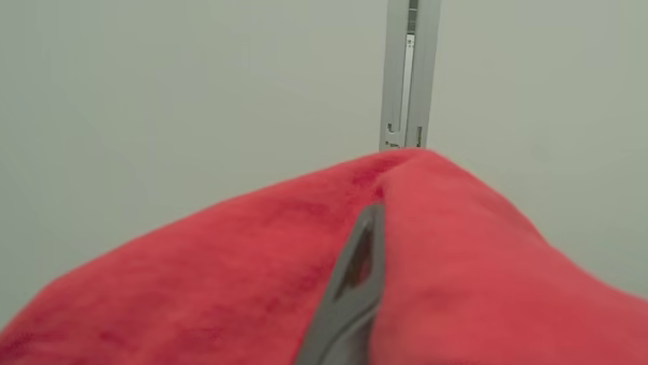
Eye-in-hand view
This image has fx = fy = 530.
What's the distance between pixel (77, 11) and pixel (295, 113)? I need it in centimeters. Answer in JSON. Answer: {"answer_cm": 36}
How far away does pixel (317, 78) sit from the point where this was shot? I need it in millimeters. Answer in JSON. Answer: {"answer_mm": 848}
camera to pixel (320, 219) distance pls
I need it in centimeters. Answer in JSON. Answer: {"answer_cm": 12}
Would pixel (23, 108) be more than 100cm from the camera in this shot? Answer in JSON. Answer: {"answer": false}
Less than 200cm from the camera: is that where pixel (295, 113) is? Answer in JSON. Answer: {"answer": true}
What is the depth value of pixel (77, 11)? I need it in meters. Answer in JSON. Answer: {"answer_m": 0.82}
